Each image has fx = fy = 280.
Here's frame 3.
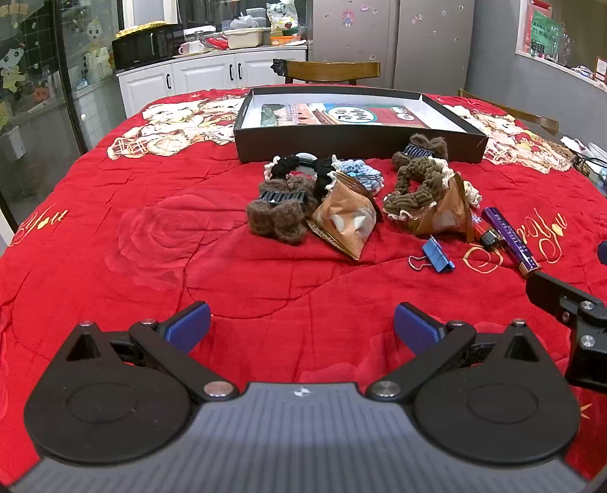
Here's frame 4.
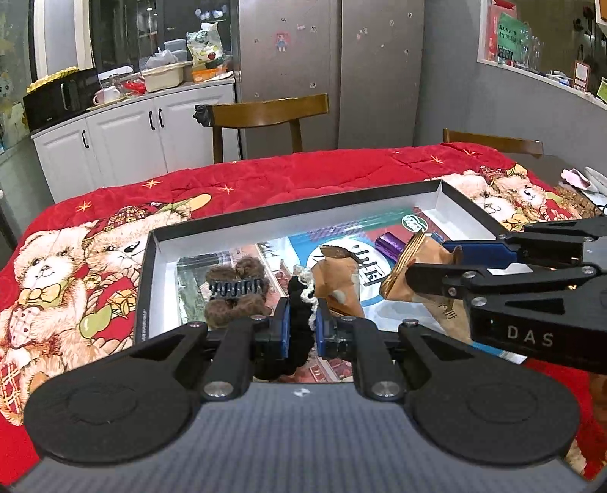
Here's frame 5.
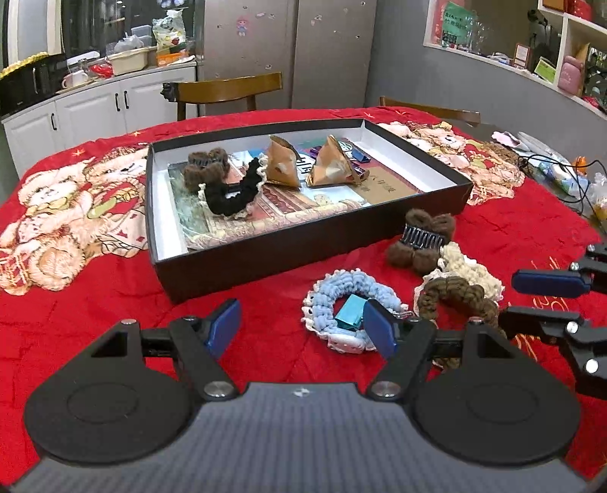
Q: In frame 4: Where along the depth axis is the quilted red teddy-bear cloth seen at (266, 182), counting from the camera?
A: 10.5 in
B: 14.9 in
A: B
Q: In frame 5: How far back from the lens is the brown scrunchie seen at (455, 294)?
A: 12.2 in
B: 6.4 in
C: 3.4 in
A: B
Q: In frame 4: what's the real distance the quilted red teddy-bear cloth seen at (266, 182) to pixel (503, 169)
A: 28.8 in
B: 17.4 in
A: B
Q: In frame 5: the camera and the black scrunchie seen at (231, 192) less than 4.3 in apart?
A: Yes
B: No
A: B
